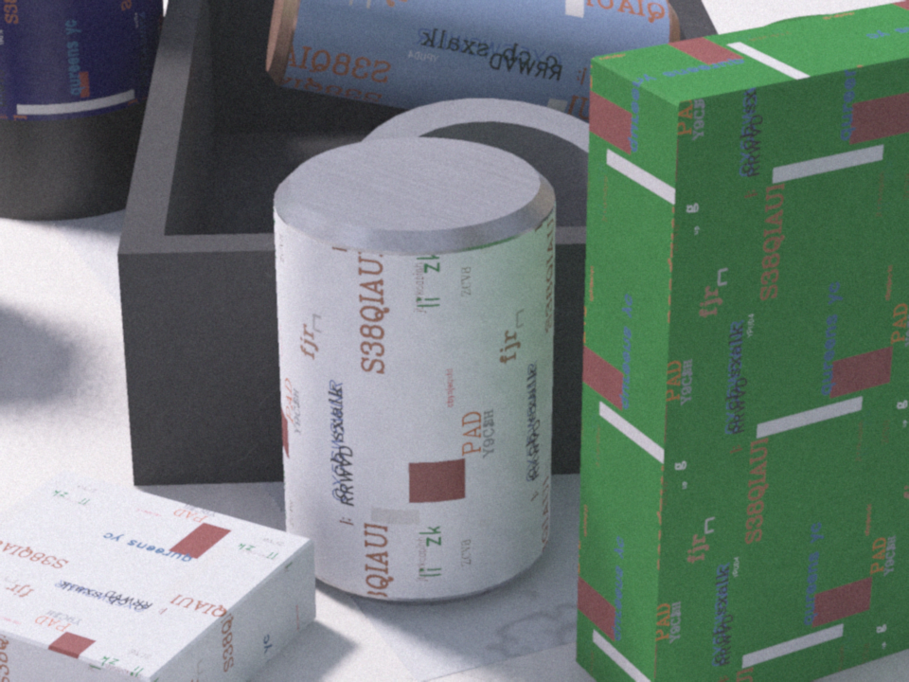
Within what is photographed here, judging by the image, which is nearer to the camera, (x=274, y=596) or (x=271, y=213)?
(x=274, y=596)

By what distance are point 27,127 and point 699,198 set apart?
40.3 cm

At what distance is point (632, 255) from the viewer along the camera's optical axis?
52.9 cm

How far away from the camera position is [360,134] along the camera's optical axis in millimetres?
941

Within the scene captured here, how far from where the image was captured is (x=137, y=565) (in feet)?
1.950

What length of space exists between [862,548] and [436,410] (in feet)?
0.372

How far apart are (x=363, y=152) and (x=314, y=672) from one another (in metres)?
0.140

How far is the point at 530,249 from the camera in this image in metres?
0.590

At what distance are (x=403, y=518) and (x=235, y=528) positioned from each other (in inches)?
1.78

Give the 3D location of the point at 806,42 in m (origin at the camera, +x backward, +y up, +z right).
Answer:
(-0.535, 0.069, 0.082)

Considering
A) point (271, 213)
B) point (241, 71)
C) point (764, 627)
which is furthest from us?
point (241, 71)

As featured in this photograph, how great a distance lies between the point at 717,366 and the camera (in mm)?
532

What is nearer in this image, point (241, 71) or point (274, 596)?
point (274, 596)

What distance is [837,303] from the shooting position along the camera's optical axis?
0.543 m

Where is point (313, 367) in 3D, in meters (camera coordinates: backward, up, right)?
(-0.599, -0.007, -0.037)

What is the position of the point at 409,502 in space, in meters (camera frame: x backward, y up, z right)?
(-0.604, -0.042, -0.012)

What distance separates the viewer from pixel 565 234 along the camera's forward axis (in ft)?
2.174

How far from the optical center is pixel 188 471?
0.682 m

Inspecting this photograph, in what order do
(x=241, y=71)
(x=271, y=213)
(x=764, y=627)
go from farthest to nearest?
(x=241, y=71)
(x=271, y=213)
(x=764, y=627)

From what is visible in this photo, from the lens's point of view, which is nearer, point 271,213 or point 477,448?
point 477,448

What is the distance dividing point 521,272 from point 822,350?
0.084 metres

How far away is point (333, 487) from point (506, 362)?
0.058m

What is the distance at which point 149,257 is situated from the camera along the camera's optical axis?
65.2cm
